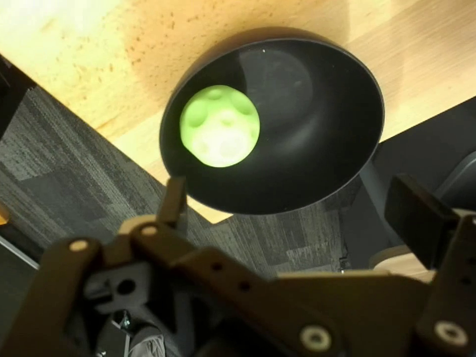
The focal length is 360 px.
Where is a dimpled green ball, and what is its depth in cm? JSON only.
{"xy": [220, 126], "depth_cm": 26.6}
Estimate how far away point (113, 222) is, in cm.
179.2
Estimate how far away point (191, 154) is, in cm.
30.7
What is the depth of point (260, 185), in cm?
34.1
